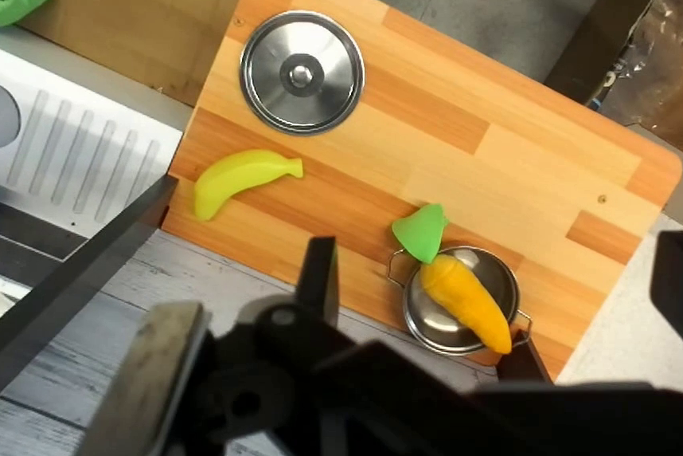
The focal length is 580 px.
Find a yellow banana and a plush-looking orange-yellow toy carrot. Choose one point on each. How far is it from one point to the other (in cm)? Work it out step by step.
Yellow banana: pixel (244, 169), depth ≈ 46.9 cm
Plush-looking orange-yellow toy carrot: pixel (453, 287), depth ≈ 47.9 cm
Difference across the image ≈ 19.4 cm
Depth difference = 47.9 − 46.9 = 1.0 cm
Distance = √(difference across the image² + depth difference²) = √(19.4² + 1.0²) = 19.4 cm
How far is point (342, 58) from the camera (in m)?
0.482
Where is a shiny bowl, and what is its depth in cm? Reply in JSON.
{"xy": [442, 335], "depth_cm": 51.9}
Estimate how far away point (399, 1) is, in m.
1.070
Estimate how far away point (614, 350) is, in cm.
131.0
